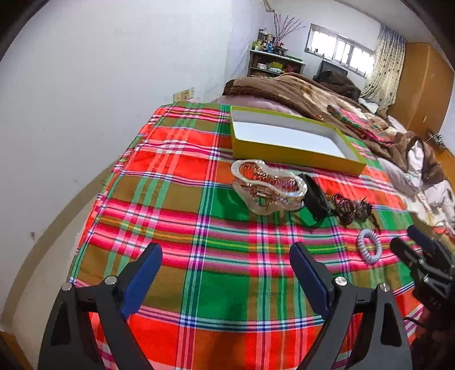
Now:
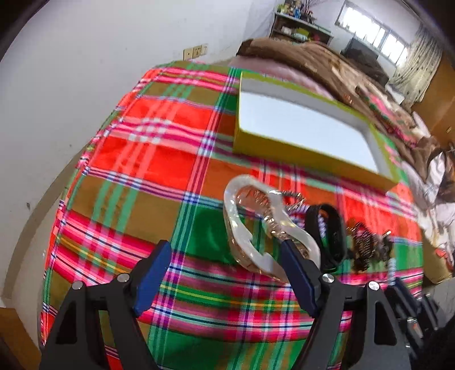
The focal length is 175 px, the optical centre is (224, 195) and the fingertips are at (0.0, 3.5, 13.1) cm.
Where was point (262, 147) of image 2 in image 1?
[252, 150]
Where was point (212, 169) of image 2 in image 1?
[220, 167]
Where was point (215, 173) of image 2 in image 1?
[223, 169]
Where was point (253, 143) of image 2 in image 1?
[247, 148]
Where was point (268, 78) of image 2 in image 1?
[251, 109]
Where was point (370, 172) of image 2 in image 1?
[337, 157]
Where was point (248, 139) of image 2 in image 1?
[243, 144]
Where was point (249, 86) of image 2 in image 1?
[238, 116]
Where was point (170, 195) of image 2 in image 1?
[194, 184]
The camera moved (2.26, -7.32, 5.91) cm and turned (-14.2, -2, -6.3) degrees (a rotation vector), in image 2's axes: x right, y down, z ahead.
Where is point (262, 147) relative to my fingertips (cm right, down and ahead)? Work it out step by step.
Match in image 1: (252, 150)
Lens distortion: small
Corrected for the turn = (252, 150) rotated by (14.2, 2, 6.3) degrees = (269, 103)
Parallax in y = 103 - 147 = -44 px
Pixels from centre = 103 - 195 = -92 px
Depth = (focal length * move down - pixels from centre * move ahead) / parallax = (175 * (-7.32) - (-92) * 5.91) / (-44) = (-1281 - (-543.72)) / (-44) = -737.28 / (-44) = 16.8 cm
Right of the camera ≈ 3.7 cm
Down from the camera ≈ -4.8 cm
From the fingertips = (right, down, depth) - fingertips = (3.7, -4.8, 16.8) - (0.0, 3.5, 13.1) = (3.7, -8.3, 3.7) cm
Is that point where the fingertips would close? no
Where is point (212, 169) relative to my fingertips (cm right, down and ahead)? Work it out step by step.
Match in image 1: (220, 167)
Lens distortion: small
Corrected for the turn = (220, 167) rotated by (14.2, 2, 6.3) degrees = (232, 120)
Parallax in y = 120 - 169 = -49 px
Pixels from centre = 120 - 195 = -75 px
Depth = (focal length * move down - pixels from centre * move ahead) / parallax = (175 * (-7.32) - (-75) * 5.91) / (-49) = (-1281 - (-443.25)) / (-49) = -837.75 / (-49) = 17.1 cm
Right of the camera = (x - centre x) * depth / focal length = (212 - 224) * 17.1 / 175 = -1.2 cm
Down from the camera = (y - centre y) * depth / focal length = (169 - 195) * 17.1 / 175 = -2.5 cm
From the fingertips = (right, down, depth) - fingertips = (-1.2, -2.5, 17.1) - (0.0, 3.5, 13.1) = (-1.2, -6.0, 4.0) cm
Is that point where the fingertips would close? no
